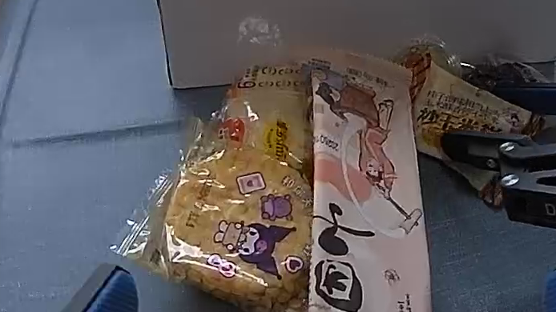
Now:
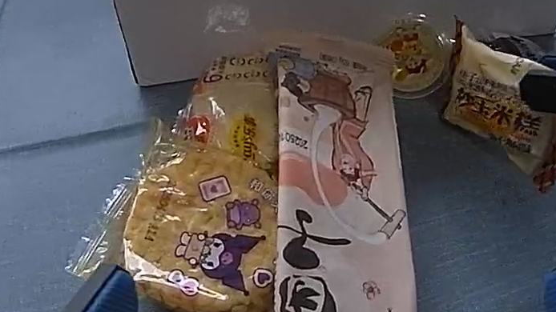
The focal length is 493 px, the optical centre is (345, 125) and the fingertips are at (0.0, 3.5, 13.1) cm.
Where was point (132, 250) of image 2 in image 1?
[174, 235]
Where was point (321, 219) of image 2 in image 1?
[350, 213]
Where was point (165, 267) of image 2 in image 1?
[205, 251]
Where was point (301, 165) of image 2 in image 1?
[333, 164]
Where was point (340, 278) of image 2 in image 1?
[366, 265]
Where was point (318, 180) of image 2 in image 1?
[347, 179]
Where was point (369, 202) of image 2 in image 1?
[390, 200]
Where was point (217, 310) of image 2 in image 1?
[252, 291]
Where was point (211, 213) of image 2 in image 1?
[247, 205]
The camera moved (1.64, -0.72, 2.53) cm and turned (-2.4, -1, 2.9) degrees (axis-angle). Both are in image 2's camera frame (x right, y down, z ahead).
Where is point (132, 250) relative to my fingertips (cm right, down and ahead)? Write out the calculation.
Same point in image 1: (174, 235)
Lens distortion: too large to triangulate
Depth by eye: about 17.7 cm
Right of the camera: about -8.4 cm
Down from the camera: about 4.9 cm
From the fingertips = (right, down, depth) - fingertips = (-8.4, 4.9, 17.7) - (0.0, 3.5, 13.1) = (-8.4, 1.4, 4.6) cm
Would closing now pinch that exact spot? no
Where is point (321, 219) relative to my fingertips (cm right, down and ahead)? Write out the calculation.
Same point in image 1: (350, 213)
Lens distortion: small
Corrected for the turn = (350, 213) rotated by (2.4, 1, -2.9) degrees = (362, 191)
Shift in x = 362 - 321 = 41 px
Pixels from centre = 362 - 345 = 17 px
Depth = (focal length * move right - pixels from centre * move ahead) / shift = (493 * 1.64 - 17 * 2.53) / 41 = (808.52 - 43.01) / 41 = 765.51 / 41 = 18.7 cm
Right of the camera = (x - centre x) * depth / focal length = (321 - 345) * 18.7 / 493 = -0.9 cm
Down from the camera = (y - centre y) * depth / focal length = (219 - 125) * 18.7 / 493 = 3.6 cm
From the fingertips = (right, down, depth) - fingertips = (-0.9, 3.6, 18.7) - (0.0, 3.5, 13.1) = (-0.9, 0.1, 5.6) cm
Would closing now pinch that exact spot? no
